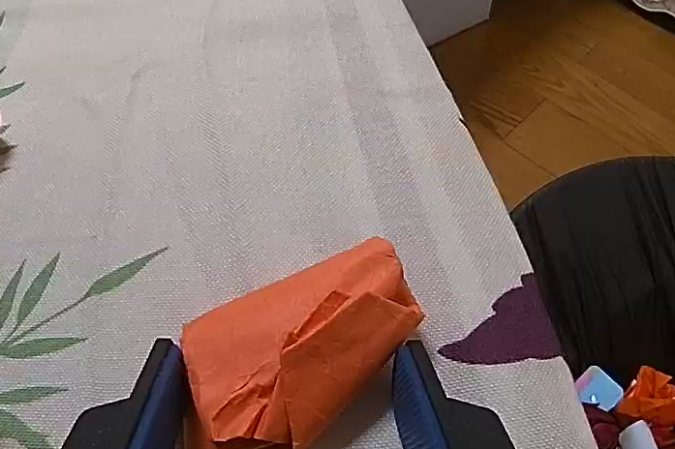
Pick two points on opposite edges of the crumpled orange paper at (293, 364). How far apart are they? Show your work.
Actual size: about 3.2 cm
Opposite edges: (259, 287), (323, 432)
Size in the image = sqrt((323 - 259)^2 + (432 - 287)^2) = 158 px
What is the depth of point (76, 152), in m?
0.172
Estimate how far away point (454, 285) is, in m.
0.140
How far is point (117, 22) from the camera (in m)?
0.217
